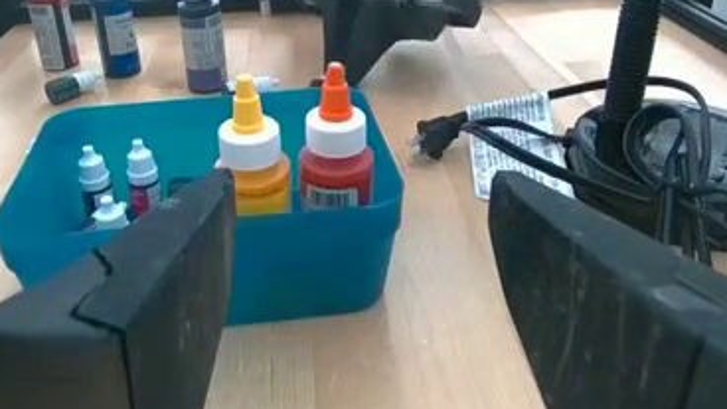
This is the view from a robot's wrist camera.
Tell me how far into the scene the cap near (249, 139) sits, measured from the camera.
Answer:
10.6 in or so.
What is the depth value of the red-capped bottle near (336, 157)?
Answer:
Approximately 10.9 in.
Am I right that the red-capped bottle near (336, 157) is wider than 2 in?
Answer:
no
How far does the red-capped bottle near (336, 157) extend at its longest?
Answer:
About 2.5 in.
